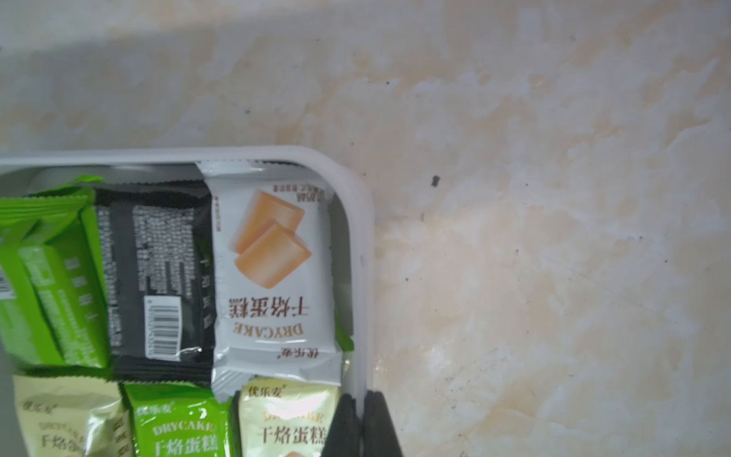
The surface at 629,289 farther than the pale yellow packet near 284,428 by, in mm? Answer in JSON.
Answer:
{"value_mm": 40}
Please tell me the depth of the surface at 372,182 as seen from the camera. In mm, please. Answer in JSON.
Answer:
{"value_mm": 149}
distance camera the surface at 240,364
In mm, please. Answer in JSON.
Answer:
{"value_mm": 120}
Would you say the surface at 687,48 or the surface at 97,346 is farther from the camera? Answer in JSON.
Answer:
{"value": "surface at 687,48"}
